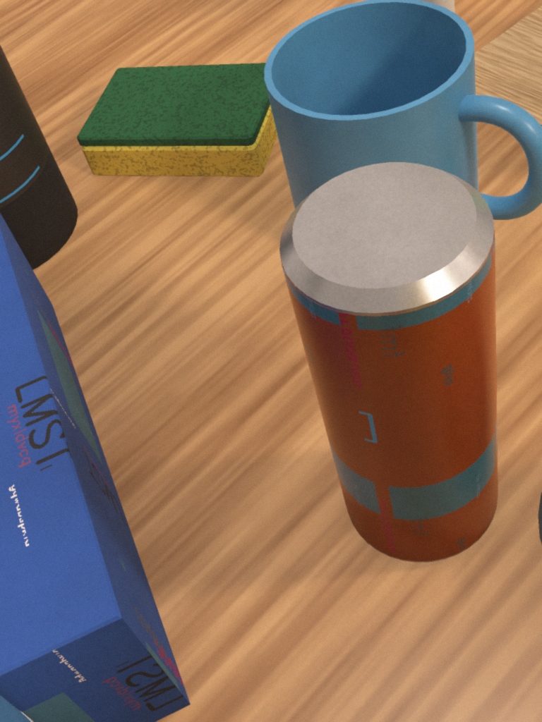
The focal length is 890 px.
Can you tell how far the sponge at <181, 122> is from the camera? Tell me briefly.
The camera is separated from the sponge at <181, 122> by 453 millimetres.
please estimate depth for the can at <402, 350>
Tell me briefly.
Measured from the camera, the can at <402, 350> is 215 millimetres away.
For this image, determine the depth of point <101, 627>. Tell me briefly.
Measured from the camera, point <101, 627> is 236 millimetres away.
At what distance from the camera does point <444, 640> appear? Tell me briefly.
Point <444, 640> appears at a camera distance of 286 millimetres.
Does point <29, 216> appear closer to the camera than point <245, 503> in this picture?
No.
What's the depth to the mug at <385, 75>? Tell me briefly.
In this image, the depth of the mug at <385, 75> is roughly 405 millimetres.
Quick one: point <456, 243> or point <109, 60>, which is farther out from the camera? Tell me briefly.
Between point <109, 60> and point <456, 243>, the one lying at greater depth is point <109, 60>.
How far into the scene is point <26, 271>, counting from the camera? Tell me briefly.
The camera is separated from point <26, 271> by 379 millimetres.
